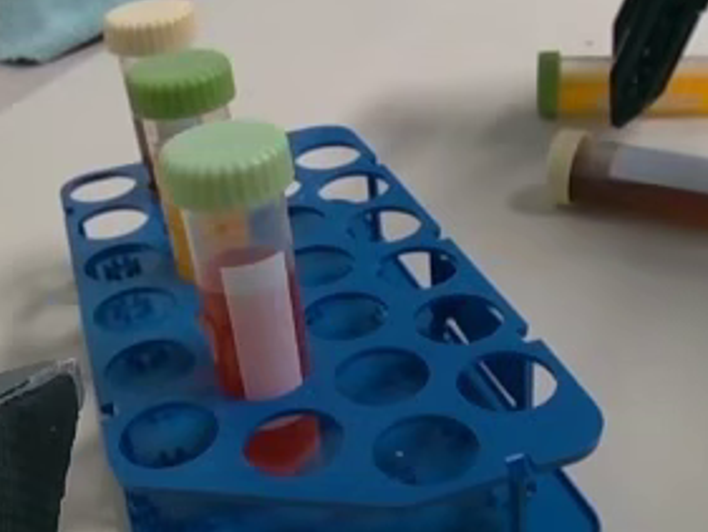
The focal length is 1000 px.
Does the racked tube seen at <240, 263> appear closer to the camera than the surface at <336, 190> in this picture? yep
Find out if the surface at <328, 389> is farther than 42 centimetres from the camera nope
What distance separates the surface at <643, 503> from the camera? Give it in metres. 0.292 metres
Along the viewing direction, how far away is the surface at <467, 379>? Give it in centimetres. 29.0 centimetres
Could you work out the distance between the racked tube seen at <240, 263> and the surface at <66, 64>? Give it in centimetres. 51.3 centimetres
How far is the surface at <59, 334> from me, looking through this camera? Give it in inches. 16.0 inches
